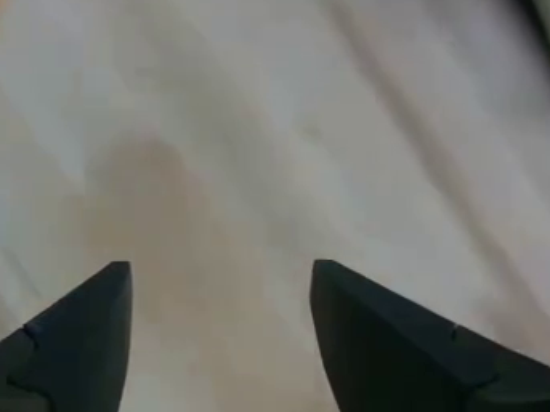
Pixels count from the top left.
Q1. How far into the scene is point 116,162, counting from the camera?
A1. 202 millimeters

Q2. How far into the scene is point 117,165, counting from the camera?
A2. 202 millimeters

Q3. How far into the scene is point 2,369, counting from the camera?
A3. 58 millimeters

